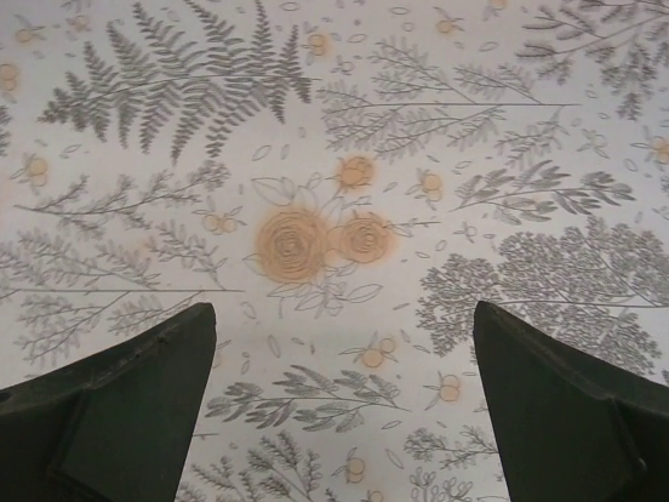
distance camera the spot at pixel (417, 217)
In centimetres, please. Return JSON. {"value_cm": 28}
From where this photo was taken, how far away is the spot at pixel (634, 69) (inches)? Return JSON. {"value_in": 11}
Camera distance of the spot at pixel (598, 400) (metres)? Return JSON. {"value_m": 0.07}
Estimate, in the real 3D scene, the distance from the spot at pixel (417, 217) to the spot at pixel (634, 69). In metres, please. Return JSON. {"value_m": 0.17}
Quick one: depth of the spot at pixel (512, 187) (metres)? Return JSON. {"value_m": 0.28}
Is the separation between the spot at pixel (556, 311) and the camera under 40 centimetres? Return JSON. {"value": true}
